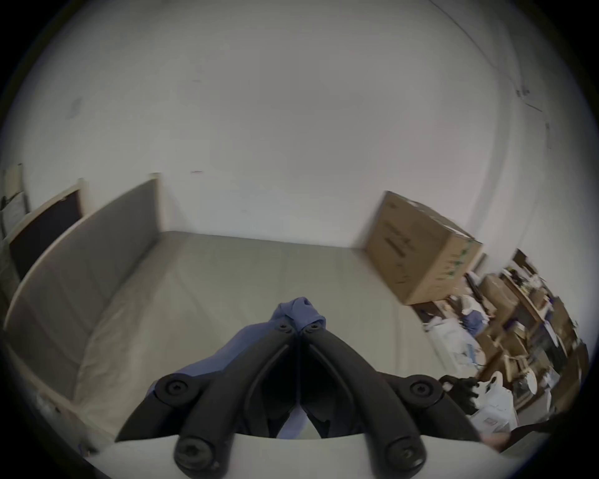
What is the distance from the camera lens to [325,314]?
0.74 m

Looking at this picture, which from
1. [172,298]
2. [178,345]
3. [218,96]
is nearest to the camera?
[178,345]

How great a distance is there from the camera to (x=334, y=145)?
0.93 metres

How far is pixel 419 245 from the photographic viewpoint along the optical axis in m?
0.84

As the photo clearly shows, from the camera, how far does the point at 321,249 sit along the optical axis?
1242 mm

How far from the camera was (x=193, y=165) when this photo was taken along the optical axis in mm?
857

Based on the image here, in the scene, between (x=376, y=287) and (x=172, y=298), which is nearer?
(x=172, y=298)

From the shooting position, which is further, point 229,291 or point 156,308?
point 229,291

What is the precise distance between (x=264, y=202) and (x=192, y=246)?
20.16 inches

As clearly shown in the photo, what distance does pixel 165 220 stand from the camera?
0.98 meters

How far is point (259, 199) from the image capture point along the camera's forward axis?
1.04 meters

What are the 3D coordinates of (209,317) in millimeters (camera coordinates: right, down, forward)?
(-346, 295, 581)

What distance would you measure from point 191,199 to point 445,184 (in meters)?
1.98

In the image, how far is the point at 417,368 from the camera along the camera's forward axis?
52.9 centimetres

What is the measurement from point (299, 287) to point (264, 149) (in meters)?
0.76

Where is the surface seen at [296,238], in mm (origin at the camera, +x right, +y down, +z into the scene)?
(-22, -13, 1215)

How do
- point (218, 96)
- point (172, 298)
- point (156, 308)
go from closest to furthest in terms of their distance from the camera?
1. point (156, 308)
2. point (172, 298)
3. point (218, 96)

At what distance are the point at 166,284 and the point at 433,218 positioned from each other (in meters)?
1.39

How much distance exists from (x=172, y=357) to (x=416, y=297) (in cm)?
117.6

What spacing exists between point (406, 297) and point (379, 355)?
42.0 centimetres

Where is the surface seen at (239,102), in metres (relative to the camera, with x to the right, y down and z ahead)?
(-0.326, -0.744, 0.727)

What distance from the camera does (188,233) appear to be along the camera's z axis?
3.365 feet

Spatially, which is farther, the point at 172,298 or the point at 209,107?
the point at 209,107
